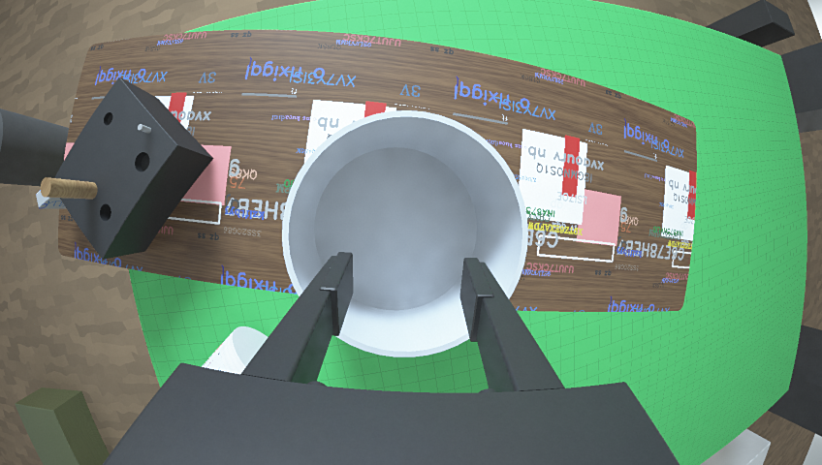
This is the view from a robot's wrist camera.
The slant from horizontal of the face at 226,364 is 38 degrees.
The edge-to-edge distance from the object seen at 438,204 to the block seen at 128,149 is 9 centimeters.
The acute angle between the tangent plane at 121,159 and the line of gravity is 90 degrees.
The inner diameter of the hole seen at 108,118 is 1 centimeter.
